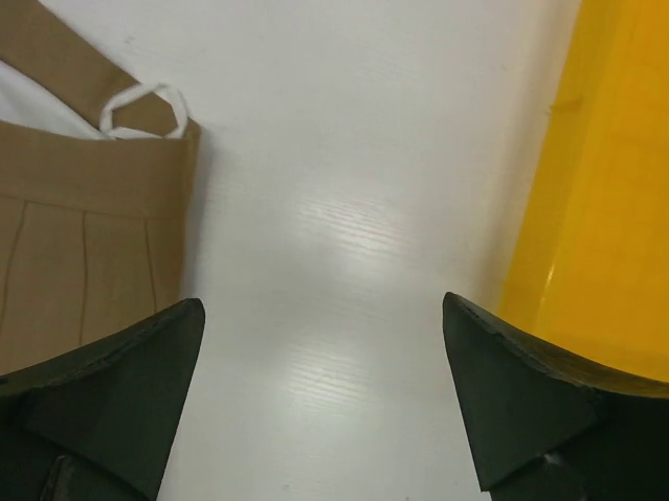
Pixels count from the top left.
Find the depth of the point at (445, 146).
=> 11 inches.
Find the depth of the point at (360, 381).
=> 11 inches.
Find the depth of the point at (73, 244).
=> 10 inches.
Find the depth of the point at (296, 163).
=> 11 inches.
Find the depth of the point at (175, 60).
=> 10 inches.
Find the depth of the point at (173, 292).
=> 10 inches.
